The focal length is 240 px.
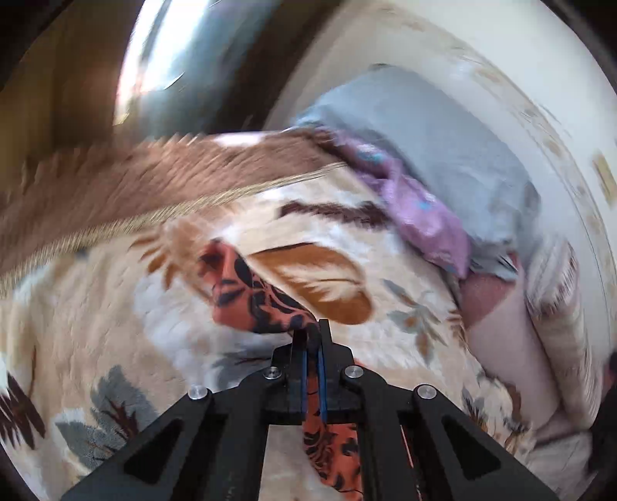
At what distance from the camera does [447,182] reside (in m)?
0.383

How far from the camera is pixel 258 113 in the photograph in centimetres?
72.2

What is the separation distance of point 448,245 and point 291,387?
0.391 m

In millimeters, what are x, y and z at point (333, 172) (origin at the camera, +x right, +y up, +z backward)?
(46, 162, -395)

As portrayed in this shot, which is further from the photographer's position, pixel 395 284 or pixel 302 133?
pixel 302 133

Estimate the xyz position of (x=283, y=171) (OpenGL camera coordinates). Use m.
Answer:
(-0.037, 0.142, -0.342)

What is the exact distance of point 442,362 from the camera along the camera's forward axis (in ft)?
1.073

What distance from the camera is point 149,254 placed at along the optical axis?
0.579 ft

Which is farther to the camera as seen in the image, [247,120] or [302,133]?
[247,120]

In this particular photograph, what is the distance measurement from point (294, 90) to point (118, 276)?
85.4 cm

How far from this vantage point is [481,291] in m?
0.411

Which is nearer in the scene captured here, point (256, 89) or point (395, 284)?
point (395, 284)

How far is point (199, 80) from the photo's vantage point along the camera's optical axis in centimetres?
48.4

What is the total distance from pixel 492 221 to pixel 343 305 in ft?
1.198

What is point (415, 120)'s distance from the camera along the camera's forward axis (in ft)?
1.331

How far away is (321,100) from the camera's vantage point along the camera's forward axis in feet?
1.367

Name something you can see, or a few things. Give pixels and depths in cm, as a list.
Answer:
- purple cloth (417,215): 34.2 cm
- grey pillow (443,127): 40.1 cm

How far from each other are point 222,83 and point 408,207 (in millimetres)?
654
